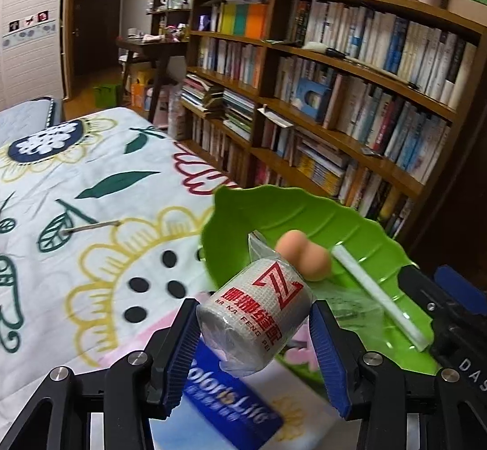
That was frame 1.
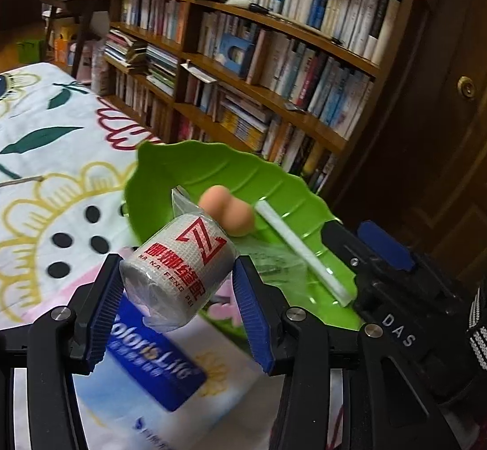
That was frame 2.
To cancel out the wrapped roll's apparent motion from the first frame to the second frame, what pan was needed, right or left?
left
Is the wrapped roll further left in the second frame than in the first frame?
yes
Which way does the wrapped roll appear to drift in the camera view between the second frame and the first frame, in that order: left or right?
right
